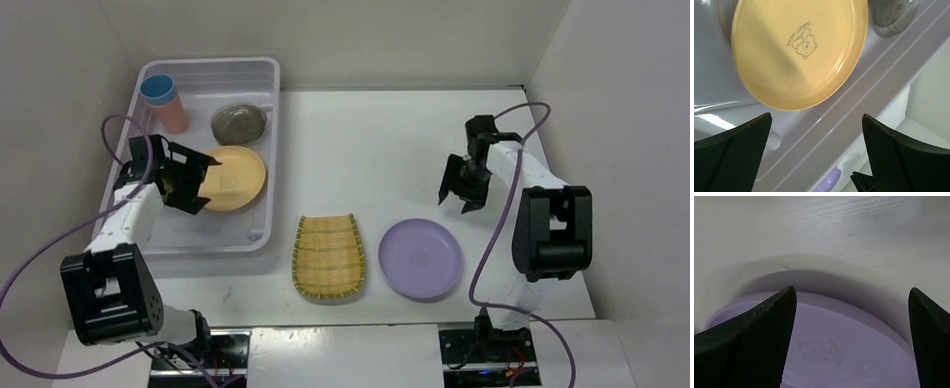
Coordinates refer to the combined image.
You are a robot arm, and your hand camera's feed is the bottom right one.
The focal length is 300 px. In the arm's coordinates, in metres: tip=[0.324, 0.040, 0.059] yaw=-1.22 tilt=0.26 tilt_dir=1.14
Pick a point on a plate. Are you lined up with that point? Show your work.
Plate: at (834, 362)
Spot straight below the gripper: (868, 238)
Error right in the image ~ -0.031 m
Error up in the image ~ -0.152 m
Image right, in the arm's axes = (cos(yaw), sin(yaw)) = (cos(-1.22), sin(-1.22)) = (0.344, -0.939)
Image up, in the arm's axes = (-sin(yaw), cos(yaw)) = (0.939, 0.344)
Move = error right * image right + error up * image up = -0.031 * (0.344, -0.939) + (-0.152) * (0.939, 0.344) = (-0.153, -0.023) m
Goal = tip + move = (0.324, 0.040) + (-0.153, -0.023) = (0.171, 0.017) m
Distance to move = sqrt((-0.153)**2 + (-0.023)**2) = 0.155 m
Lined up (within 0.02 m)? 0.155 >= 0.02, so no
